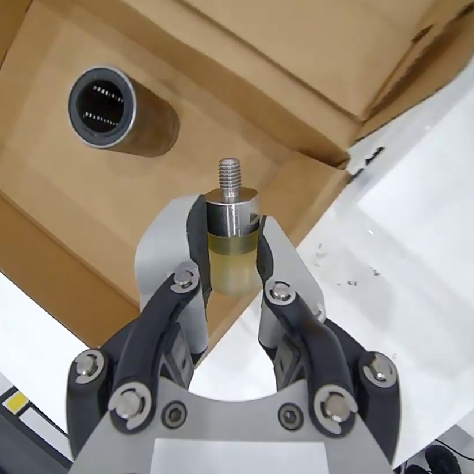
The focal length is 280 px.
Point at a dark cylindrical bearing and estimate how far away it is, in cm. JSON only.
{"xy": [114, 113], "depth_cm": 19.3}
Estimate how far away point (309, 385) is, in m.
0.064
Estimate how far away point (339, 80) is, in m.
0.152
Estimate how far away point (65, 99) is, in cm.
25.1
